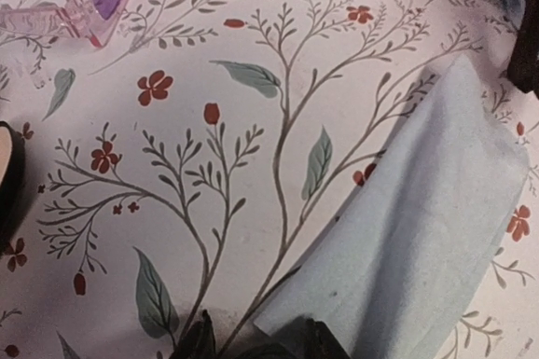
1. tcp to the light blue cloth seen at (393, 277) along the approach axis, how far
14mm
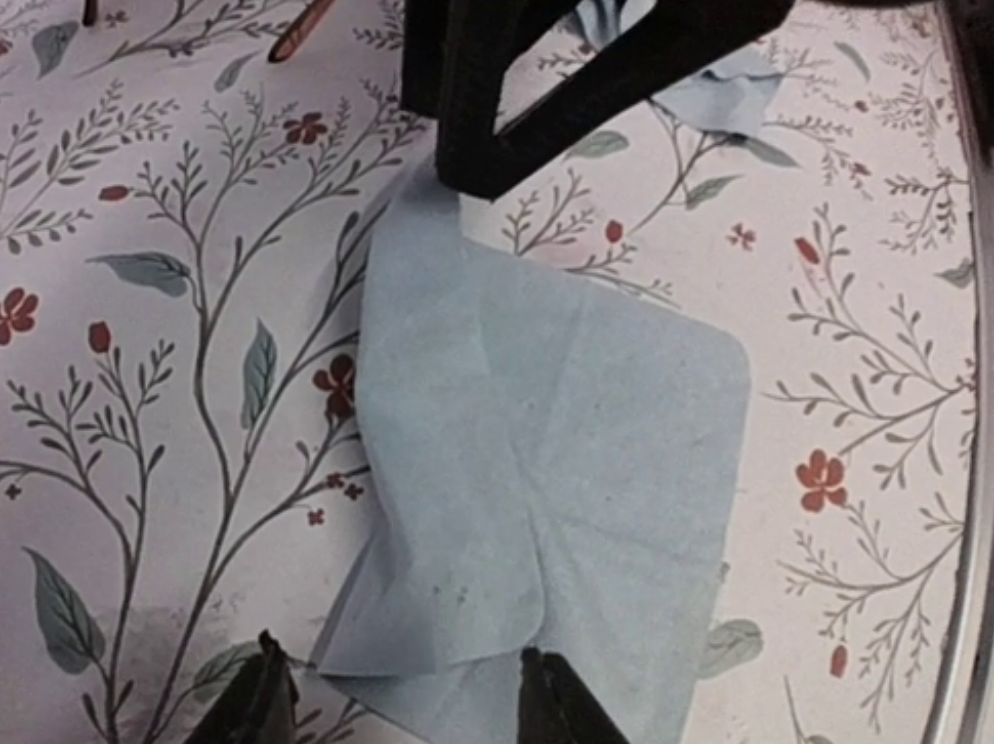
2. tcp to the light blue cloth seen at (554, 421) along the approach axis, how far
81mm
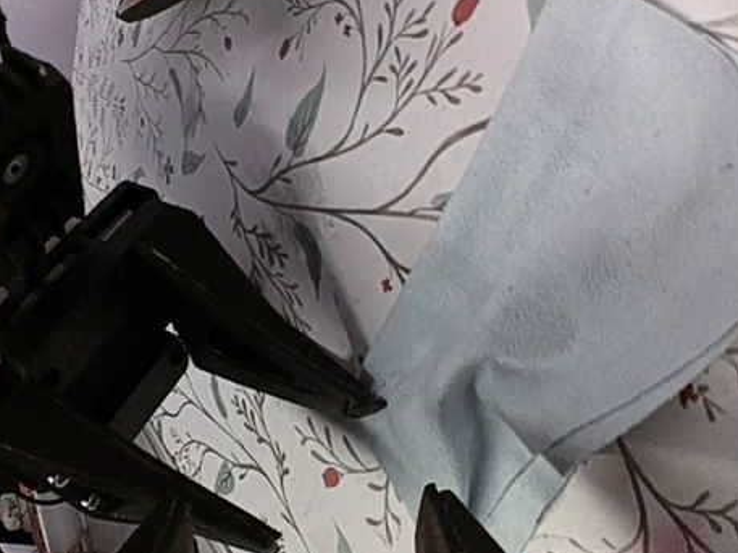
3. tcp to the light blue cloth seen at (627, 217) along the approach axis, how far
17mm
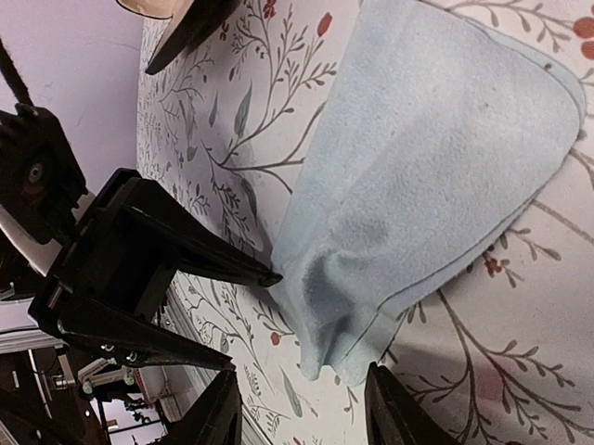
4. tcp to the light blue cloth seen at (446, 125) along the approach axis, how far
11mm
